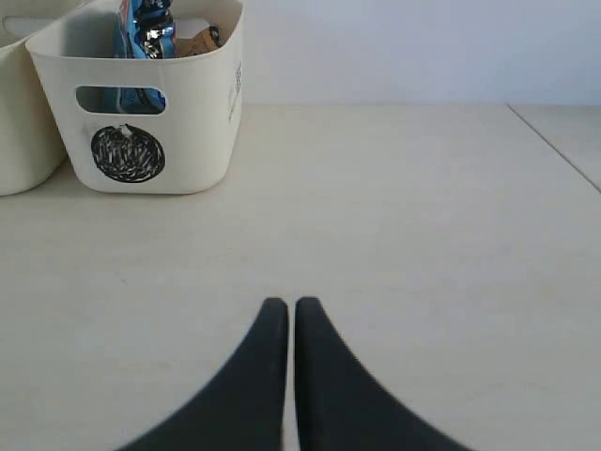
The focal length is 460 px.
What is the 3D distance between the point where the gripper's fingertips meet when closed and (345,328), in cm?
22.9

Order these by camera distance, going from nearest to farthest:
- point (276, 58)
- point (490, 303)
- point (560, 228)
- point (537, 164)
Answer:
point (490, 303) < point (560, 228) < point (537, 164) < point (276, 58)

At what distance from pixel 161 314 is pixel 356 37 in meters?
0.446

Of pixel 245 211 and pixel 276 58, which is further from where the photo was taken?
pixel 276 58

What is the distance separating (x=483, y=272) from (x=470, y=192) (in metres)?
0.127

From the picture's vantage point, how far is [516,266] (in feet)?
1.311

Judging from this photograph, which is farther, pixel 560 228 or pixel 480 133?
pixel 480 133

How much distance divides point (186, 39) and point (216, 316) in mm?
390

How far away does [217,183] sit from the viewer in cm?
49.6

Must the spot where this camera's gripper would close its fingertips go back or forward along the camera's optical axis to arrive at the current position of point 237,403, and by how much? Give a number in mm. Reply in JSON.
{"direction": "back", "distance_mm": 48}

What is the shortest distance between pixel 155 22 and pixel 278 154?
0.193 metres

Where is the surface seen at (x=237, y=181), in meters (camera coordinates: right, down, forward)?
(-0.067, -0.027, 0.500)

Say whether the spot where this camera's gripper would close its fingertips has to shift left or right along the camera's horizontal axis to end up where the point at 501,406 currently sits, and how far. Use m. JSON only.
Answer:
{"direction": "right", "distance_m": 0.128}

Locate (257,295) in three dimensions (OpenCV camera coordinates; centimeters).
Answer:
(-3.3, 7.0, 36.4)

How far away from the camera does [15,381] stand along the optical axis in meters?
0.299

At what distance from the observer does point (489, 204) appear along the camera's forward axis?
47.6cm

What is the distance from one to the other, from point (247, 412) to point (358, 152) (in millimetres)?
506

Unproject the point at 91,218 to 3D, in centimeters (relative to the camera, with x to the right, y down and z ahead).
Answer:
(-19.6, 1.1, 44.0)

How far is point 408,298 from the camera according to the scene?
0.366 meters

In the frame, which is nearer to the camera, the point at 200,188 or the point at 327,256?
the point at 327,256

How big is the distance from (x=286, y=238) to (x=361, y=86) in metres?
0.326

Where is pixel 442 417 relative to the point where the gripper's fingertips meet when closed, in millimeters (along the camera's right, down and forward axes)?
(88, 97, 165)

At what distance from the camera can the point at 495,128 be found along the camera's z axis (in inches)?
24.46

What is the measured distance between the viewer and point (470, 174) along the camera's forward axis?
524 mm

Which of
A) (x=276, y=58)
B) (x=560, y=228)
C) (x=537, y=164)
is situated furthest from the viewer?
(x=276, y=58)

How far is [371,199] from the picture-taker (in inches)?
18.81

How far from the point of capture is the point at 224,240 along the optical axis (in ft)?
1.375
